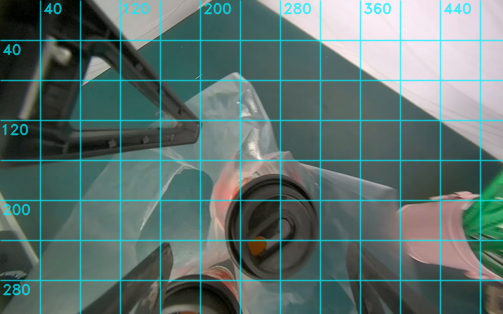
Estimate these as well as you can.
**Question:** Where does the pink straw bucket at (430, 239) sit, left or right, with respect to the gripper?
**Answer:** right

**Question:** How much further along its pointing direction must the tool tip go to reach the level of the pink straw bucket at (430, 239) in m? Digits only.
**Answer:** 0.127

